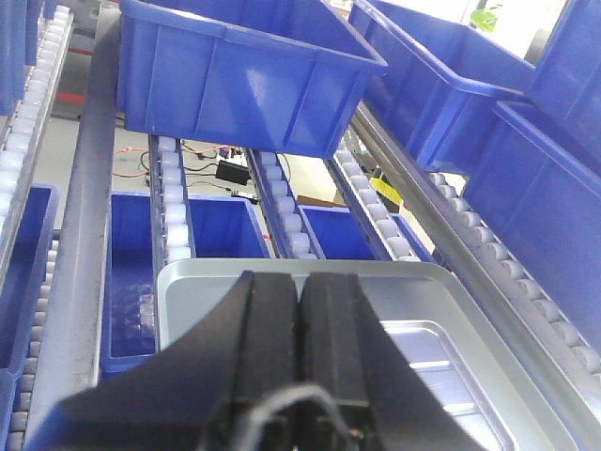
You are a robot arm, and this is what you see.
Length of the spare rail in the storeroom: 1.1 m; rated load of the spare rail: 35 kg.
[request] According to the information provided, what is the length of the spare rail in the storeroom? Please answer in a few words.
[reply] It is 1.1 m.
[request] What depth would a depth sensor at the camera report for the silver tray at (427, 361) (inches)?
[reply] about 17.5 in
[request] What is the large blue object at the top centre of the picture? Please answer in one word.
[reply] Bin
[request] Work out how far the grey tray at (198, 292) is from the camera's viewpoint. Measure in inches.
[reply] about 15.9 in
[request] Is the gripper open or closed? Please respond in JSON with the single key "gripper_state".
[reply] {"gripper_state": "closed"}
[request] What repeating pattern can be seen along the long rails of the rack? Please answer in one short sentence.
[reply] A row of pale, rounded rollers repeats along the rails.
